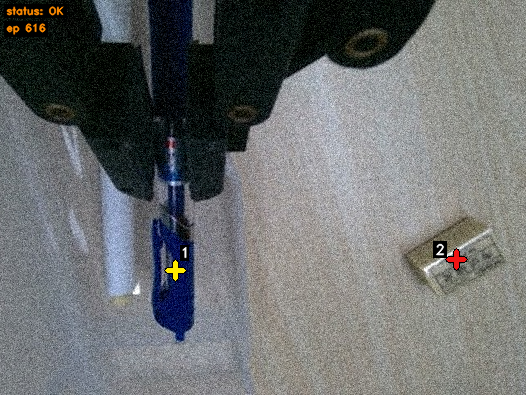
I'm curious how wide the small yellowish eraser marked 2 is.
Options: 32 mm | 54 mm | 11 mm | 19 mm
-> 32 mm
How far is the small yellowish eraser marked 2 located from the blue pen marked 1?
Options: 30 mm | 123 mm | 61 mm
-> 123 mm
